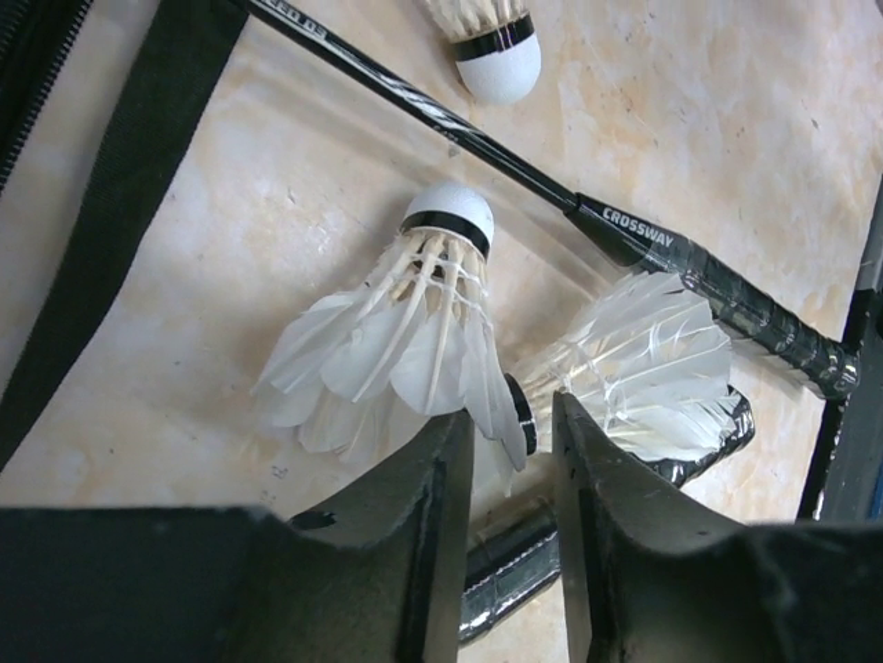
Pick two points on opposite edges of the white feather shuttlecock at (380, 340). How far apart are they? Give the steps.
True size ≈ 5.2 cm
Edges: (271, 356), (491, 325)
Size in the image = √((491 − 271)² + (356 − 325)²) = 222 px
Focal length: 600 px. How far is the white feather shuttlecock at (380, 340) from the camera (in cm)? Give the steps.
Depth = focal length × true size ÷ size in the image = 600 × 5.2 ÷ 222 = 14.1 cm
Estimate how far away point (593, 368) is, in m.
0.179
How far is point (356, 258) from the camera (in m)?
0.173
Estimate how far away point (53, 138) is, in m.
0.129
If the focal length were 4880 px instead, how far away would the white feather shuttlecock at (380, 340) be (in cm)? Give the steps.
Depth = focal length × true size ÷ size in the image = 4880 × 5.2 ÷ 222 = 114.3 cm
